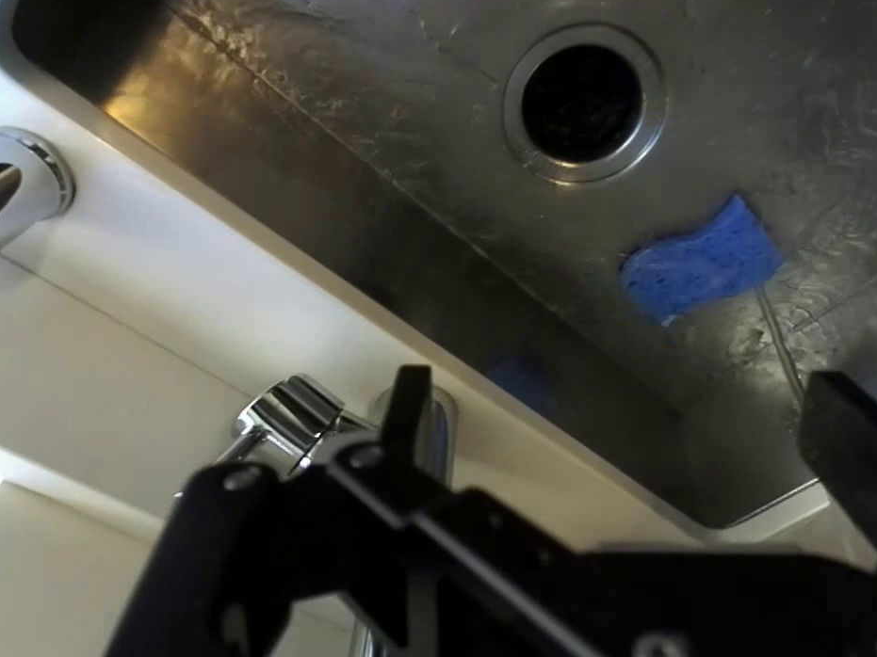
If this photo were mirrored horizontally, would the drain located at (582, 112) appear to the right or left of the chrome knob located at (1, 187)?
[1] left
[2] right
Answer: [1] left
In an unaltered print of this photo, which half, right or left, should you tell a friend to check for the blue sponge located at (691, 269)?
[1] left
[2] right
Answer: [2] right
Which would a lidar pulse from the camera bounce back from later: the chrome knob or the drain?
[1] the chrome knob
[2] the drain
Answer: [2] the drain
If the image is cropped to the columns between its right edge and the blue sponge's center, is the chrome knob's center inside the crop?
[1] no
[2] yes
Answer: [1] no
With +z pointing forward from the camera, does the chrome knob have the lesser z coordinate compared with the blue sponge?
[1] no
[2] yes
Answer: [2] yes
